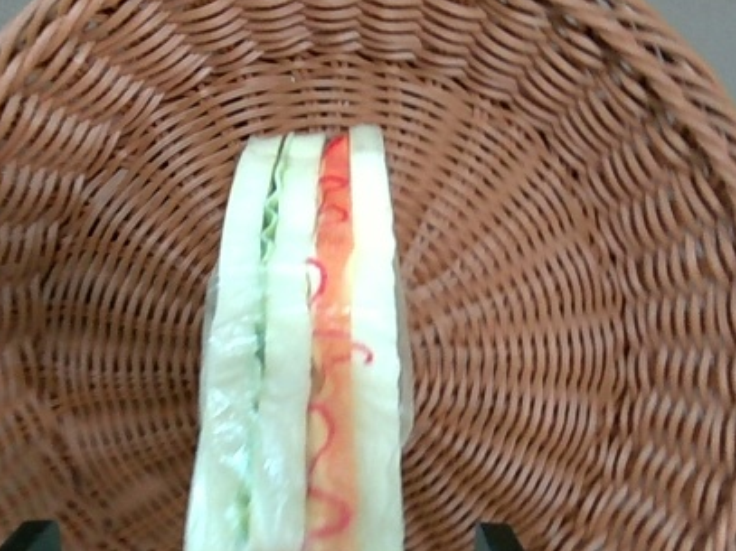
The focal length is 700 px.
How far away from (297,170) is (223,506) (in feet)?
0.354

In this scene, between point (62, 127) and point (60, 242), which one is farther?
point (60, 242)

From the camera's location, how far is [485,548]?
134 millimetres

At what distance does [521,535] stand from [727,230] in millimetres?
134

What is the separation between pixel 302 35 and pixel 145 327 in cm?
11.8

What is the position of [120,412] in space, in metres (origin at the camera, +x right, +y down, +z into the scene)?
(-0.093, 0.051, 0.255)

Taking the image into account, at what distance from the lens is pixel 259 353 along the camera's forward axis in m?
0.179

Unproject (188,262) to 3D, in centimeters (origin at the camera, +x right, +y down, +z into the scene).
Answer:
(-6.5, -0.4, 25.0)

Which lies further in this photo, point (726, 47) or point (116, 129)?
point (726, 47)

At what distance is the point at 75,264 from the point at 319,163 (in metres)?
0.101

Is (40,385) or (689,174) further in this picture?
(40,385)

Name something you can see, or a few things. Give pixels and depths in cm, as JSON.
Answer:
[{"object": "sandwich", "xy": [299, 391], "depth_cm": 17.3}, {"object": "basket", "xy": [610, 228], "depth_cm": 26.4}]

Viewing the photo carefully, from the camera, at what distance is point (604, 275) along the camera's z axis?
0.267 m

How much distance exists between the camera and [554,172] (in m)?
0.263

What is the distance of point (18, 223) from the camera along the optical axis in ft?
0.766

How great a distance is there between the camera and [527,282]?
0.855 ft

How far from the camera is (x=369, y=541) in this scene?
15.5cm

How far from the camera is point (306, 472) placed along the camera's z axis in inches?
6.31
